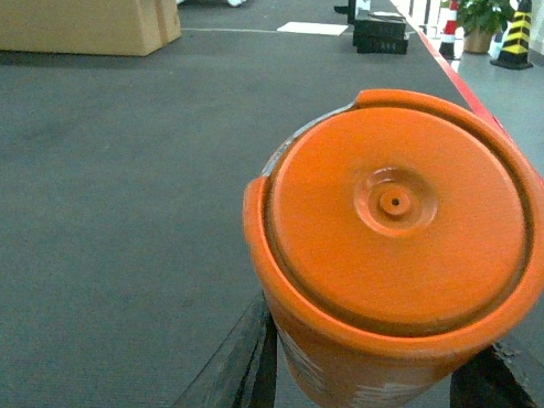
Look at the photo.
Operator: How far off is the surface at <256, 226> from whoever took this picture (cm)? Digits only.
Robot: 7
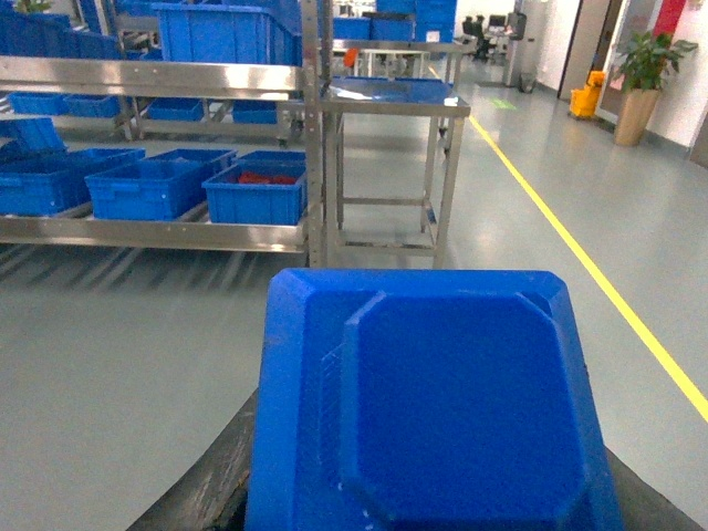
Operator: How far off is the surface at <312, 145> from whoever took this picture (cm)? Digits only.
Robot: 162
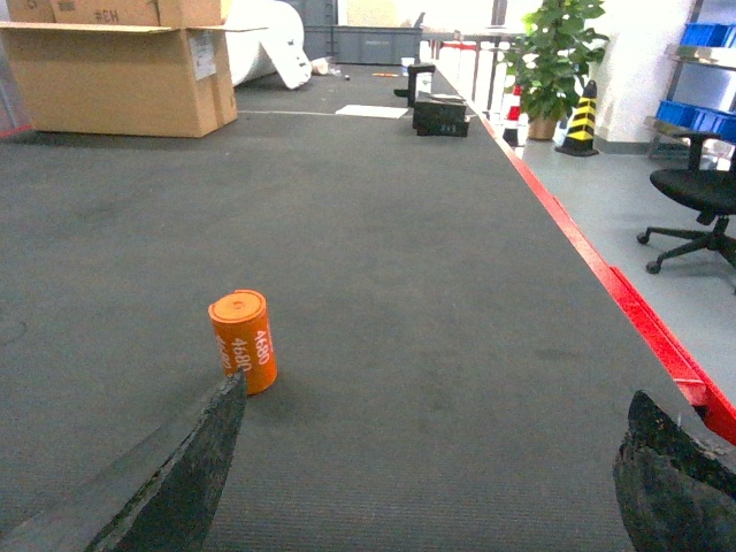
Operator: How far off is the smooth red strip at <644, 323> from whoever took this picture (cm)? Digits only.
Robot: 51
